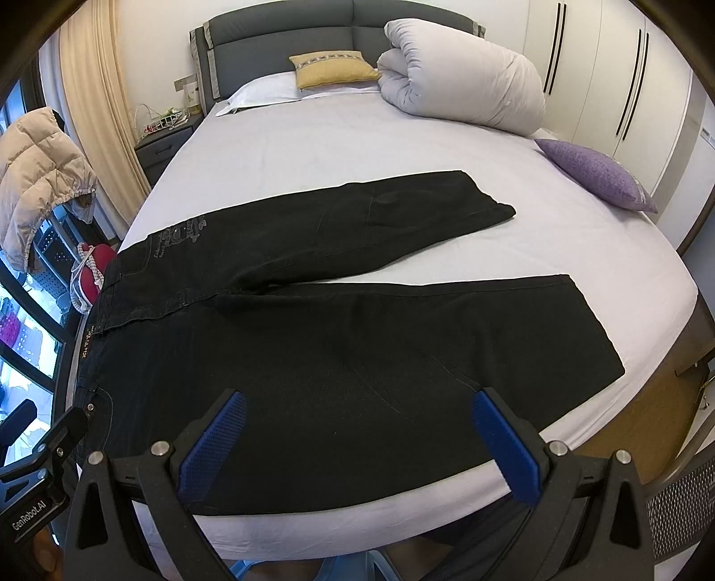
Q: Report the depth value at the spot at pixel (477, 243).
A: around 0.394 metres
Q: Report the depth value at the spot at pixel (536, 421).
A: around 0.233 metres
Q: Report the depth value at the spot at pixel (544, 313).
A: around 0.316 metres
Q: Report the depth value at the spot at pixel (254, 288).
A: around 0.313 metres
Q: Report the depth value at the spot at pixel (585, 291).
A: around 0.350 metres
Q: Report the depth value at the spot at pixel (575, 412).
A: around 0.238 metres
